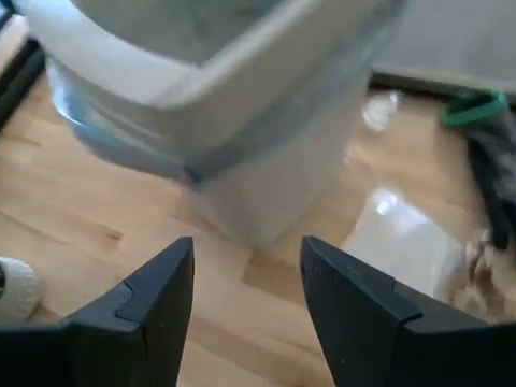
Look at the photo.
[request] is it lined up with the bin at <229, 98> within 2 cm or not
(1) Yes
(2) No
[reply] 2
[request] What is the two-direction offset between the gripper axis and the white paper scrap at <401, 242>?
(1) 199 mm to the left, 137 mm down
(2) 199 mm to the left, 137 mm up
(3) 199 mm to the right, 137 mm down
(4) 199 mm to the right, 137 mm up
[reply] 3
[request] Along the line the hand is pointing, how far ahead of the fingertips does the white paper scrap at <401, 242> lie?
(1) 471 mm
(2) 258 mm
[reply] 2
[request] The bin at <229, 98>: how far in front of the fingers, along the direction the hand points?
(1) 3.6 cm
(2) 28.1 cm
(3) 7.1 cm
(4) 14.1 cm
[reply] 3
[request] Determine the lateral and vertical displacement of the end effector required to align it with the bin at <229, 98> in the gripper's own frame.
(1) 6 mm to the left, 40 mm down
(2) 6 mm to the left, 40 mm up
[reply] 2
